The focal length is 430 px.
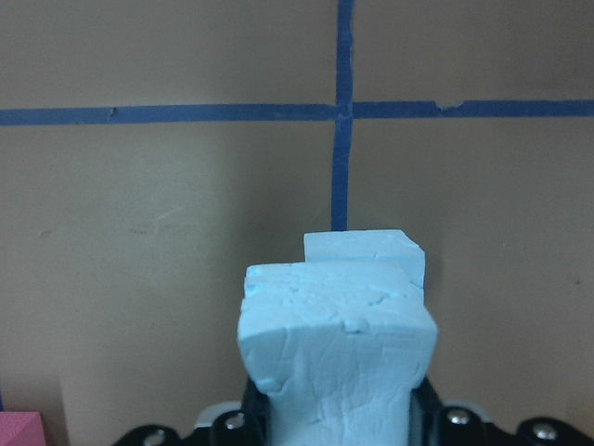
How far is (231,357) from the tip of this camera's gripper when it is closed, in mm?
145

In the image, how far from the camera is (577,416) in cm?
29.2

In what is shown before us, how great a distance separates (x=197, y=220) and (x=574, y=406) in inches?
11.07

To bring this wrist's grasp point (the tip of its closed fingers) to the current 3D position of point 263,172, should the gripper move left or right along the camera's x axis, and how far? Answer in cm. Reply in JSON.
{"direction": "left", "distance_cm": 3.5}

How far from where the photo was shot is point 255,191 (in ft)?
0.877

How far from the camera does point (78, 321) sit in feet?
0.942

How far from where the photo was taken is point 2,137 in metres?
0.265

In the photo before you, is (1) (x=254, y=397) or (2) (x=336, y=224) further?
(2) (x=336, y=224)

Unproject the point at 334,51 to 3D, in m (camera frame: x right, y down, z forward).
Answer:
(0.020, -0.101, 0.250)

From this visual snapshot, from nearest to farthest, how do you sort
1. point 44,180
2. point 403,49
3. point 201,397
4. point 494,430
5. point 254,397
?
point 494,430
point 254,397
point 403,49
point 44,180
point 201,397

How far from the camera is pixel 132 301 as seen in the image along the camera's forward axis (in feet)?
0.930

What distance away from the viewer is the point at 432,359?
286 mm

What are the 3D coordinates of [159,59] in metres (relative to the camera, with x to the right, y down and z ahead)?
(-0.083, -0.098, 0.253)

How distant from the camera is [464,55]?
24.9cm

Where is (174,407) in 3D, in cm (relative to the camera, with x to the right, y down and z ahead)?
(-8.6, 12.6, 29.8)

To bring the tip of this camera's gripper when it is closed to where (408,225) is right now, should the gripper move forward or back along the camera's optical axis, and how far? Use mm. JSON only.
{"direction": "forward", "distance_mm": 109}

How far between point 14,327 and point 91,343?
53mm

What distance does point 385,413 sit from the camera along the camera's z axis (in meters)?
0.133

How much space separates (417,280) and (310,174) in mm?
93

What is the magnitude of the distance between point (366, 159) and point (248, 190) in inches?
2.95

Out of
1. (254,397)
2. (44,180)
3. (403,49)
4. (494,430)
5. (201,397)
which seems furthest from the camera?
(201,397)

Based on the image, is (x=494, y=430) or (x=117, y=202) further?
(x=117, y=202)

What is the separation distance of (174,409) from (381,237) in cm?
18.8

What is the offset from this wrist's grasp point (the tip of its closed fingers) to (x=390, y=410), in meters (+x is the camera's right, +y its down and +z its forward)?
(0.016, 0.000, -0.027)

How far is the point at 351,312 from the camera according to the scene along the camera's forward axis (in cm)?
13.3

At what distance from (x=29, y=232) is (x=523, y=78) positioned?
0.319 metres

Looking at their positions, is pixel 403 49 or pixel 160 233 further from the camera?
pixel 160 233
